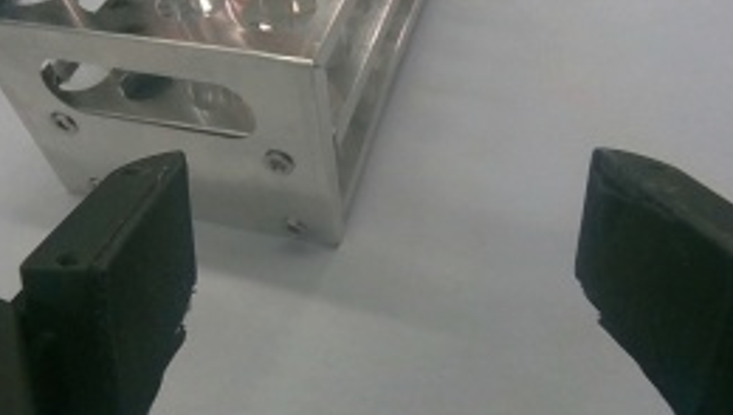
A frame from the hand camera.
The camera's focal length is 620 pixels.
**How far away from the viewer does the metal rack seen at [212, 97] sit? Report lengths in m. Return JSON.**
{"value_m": 0.161}

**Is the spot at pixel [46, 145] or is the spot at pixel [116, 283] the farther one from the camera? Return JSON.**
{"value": "spot at pixel [46, 145]"}

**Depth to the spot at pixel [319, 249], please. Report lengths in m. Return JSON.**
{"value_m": 0.195}

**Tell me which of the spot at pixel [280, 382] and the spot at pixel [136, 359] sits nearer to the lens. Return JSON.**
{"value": "spot at pixel [136, 359]"}

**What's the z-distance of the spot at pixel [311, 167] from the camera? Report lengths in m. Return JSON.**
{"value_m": 0.167}

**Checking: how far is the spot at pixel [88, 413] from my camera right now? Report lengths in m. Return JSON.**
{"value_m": 0.069}

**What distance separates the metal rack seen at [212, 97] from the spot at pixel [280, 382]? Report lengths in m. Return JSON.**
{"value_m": 0.079}

